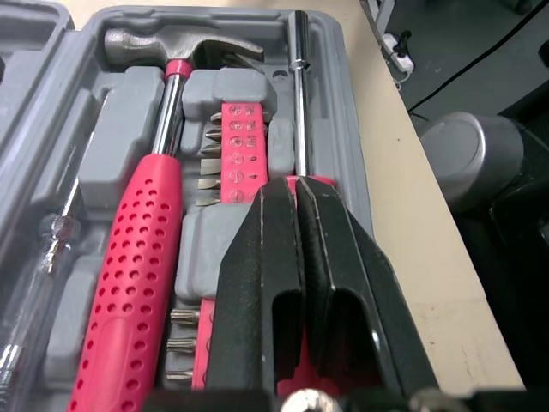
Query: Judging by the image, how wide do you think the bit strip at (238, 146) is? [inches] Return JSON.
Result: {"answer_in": 0.6}
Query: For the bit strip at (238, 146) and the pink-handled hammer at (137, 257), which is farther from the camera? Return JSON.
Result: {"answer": "bit strip"}
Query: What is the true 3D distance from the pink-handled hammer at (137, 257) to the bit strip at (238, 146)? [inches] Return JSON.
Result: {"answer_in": 2.0}
